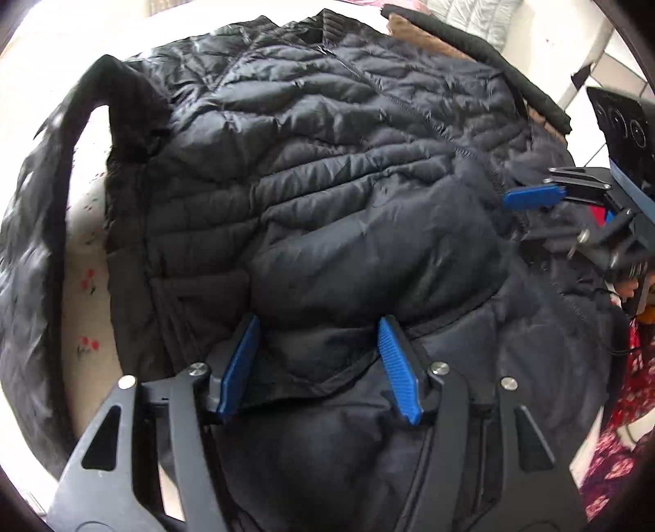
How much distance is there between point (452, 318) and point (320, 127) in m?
0.152

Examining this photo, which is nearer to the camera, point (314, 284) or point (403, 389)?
point (403, 389)

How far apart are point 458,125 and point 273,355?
0.907ft

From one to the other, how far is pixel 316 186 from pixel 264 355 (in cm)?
10.0

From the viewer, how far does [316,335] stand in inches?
4.65

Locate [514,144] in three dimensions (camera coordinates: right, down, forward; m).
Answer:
(0.257, -0.155, 0.228)

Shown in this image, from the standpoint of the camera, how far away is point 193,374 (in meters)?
0.073

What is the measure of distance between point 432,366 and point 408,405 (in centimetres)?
1.6

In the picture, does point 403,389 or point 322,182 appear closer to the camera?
point 403,389

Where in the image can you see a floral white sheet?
(85,282)

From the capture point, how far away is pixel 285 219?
13.7 cm

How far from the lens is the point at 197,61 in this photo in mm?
180

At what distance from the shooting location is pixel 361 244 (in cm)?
12.0

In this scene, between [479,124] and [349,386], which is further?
[479,124]

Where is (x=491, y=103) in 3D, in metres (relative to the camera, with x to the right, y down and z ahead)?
(0.269, -0.247, 0.261)

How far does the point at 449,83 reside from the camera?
9.88 inches

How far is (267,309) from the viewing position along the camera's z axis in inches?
4.79

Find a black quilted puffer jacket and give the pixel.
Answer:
[327, 172]

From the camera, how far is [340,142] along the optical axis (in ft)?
0.555

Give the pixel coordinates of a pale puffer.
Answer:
(470,16)
